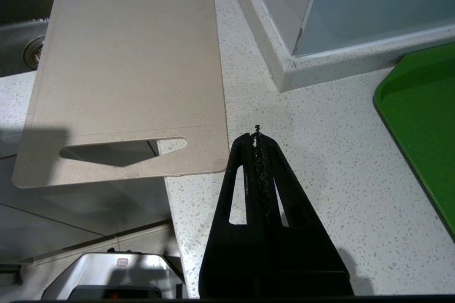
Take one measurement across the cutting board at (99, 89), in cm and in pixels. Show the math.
True span ≈ 24.1 cm
Edge pixels: (31, 95), (222, 79)
Span in pixels = √((222 − 31)² + (95 − 79)²) = 192 px
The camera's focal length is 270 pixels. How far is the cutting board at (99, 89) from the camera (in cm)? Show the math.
Depth = focal length × true span / span in pixels = 270 × 24.1 / 192 = 33.9 cm
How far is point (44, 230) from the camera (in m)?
0.73
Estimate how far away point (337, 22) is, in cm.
29.9
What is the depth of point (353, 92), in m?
0.37
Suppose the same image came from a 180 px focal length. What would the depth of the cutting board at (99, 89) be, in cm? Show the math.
Depth = focal length × true span / span in pixels = 180 × 24.1 / 192 = 22.6 cm
